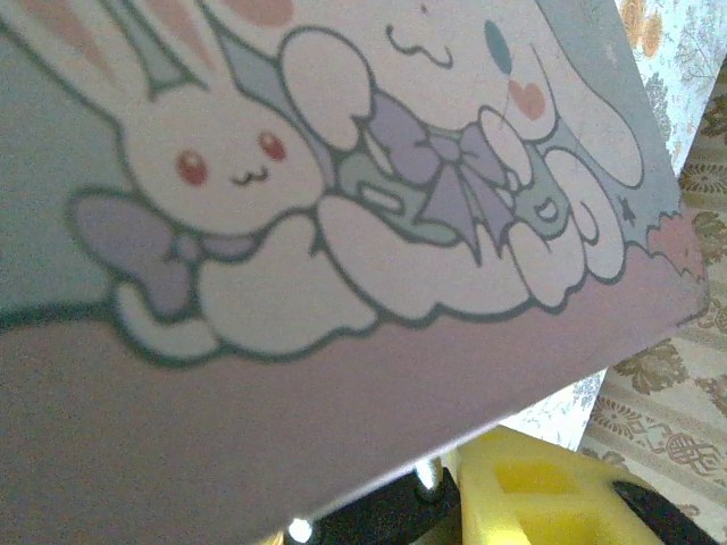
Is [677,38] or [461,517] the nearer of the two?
[461,517]

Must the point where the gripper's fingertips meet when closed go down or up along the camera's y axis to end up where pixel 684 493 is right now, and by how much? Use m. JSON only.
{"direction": "down", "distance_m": 0.187}

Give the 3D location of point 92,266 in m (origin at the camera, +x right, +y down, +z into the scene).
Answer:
(-0.026, -0.001, 0.042)

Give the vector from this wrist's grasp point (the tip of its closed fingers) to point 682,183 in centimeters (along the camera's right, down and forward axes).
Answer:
(35.6, -13.7, 40.4)

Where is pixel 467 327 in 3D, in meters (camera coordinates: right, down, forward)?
(0.014, 0.008, 0.062)

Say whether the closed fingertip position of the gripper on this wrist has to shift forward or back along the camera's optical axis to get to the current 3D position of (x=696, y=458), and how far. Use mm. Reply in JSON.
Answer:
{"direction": "forward", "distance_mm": 345}

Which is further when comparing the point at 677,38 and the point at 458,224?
the point at 677,38

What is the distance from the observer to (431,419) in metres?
0.056

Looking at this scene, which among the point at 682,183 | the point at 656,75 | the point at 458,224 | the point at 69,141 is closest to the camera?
the point at 69,141

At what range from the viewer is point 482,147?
71mm

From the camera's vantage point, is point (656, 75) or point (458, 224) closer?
point (458, 224)

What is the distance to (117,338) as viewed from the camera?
0.138ft

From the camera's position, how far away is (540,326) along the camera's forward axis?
6.9 centimetres

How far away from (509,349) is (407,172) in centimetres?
3.0

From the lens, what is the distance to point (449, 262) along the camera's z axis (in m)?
0.062

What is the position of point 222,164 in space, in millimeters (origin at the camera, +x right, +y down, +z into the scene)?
(-16, -12, 50)

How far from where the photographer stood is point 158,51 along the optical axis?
0.162 feet

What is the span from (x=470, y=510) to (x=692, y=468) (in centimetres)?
52.2

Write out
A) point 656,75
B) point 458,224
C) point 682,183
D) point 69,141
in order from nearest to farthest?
point 69,141 < point 458,224 < point 656,75 < point 682,183

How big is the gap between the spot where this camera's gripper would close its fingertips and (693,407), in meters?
0.498

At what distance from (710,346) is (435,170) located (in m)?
0.523

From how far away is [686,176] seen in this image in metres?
0.496

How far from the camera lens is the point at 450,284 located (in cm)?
6.2

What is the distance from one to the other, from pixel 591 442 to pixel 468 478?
0.539 meters

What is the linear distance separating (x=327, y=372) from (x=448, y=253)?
2.4 centimetres

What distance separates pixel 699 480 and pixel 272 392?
1.802 ft

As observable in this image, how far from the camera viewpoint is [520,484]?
0.063m
